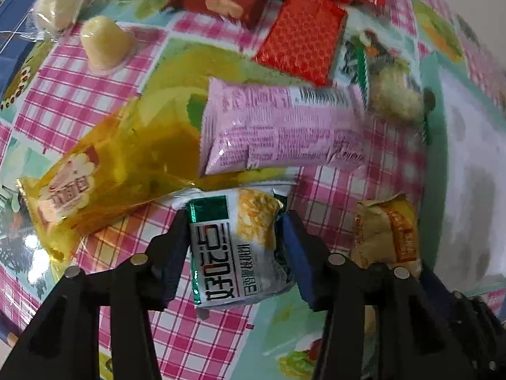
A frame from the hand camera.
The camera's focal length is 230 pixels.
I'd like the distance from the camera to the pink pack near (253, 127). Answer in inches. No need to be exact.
5 in or so.
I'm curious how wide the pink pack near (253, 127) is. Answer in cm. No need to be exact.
I'd put it at 4 cm.
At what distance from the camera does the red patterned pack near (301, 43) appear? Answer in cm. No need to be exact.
16 cm or so.
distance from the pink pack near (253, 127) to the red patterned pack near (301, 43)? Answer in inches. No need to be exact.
Best guess: 4 in.
